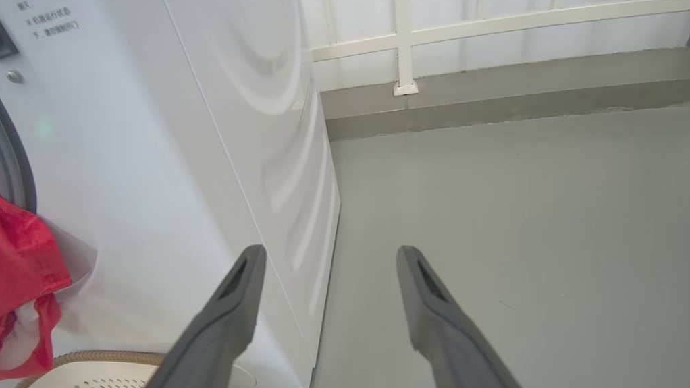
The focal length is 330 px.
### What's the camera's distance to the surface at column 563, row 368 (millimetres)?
~426mm

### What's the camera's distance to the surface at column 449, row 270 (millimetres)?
~589mm

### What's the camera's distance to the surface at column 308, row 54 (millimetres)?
~590mm

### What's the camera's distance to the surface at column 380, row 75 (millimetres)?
~1202mm

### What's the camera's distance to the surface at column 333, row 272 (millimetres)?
~618mm

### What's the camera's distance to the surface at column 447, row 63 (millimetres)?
~1218mm

